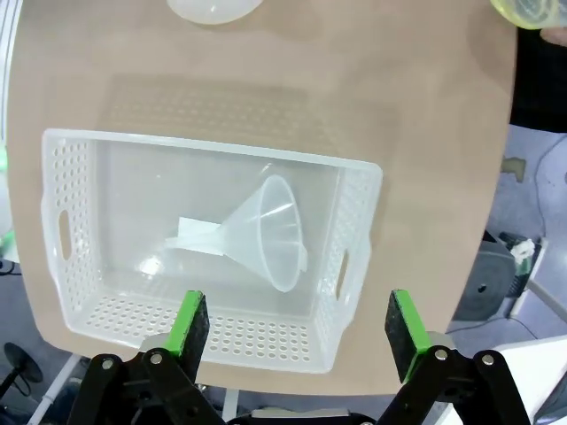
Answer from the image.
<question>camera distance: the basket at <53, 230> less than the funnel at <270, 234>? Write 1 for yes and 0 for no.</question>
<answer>1</answer>
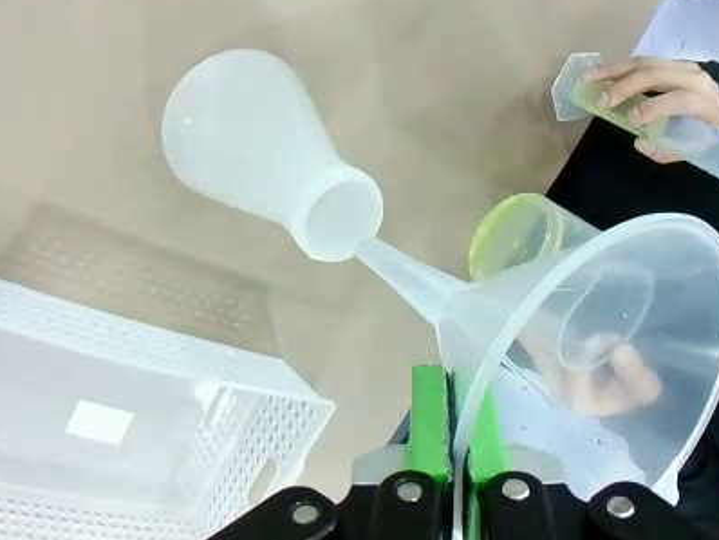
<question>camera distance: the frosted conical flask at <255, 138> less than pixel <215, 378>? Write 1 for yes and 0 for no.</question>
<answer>1</answer>
